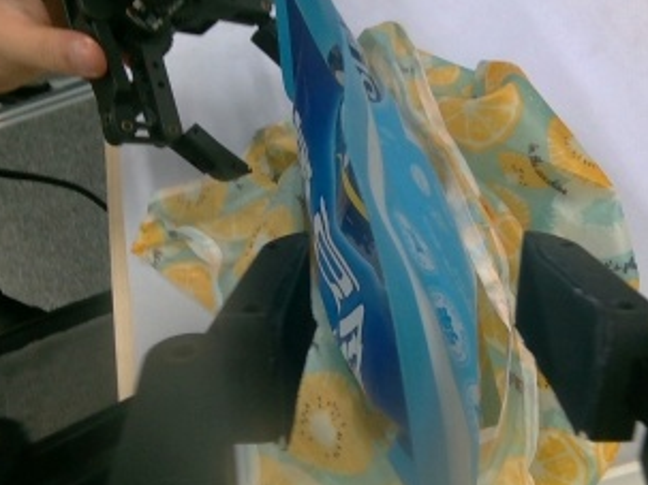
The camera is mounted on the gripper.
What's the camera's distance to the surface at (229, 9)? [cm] Approx. 28 centimetres
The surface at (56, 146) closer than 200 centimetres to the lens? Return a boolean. True
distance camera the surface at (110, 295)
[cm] Approx. 57 centimetres
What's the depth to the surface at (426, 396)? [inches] Approx. 4 inches
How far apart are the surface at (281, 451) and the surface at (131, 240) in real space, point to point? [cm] Approx. 22 centimetres
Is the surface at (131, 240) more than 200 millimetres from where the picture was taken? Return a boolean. True
